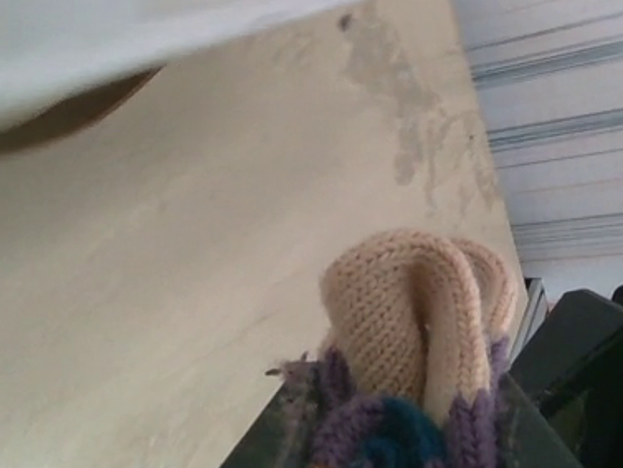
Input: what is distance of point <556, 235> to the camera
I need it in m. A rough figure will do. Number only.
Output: 0.71
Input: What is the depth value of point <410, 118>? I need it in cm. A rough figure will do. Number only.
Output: 49
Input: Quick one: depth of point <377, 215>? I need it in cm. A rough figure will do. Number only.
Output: 43
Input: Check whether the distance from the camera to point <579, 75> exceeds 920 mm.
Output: no
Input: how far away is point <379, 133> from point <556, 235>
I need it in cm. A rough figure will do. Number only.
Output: 36
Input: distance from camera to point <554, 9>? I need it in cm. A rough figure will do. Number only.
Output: 60
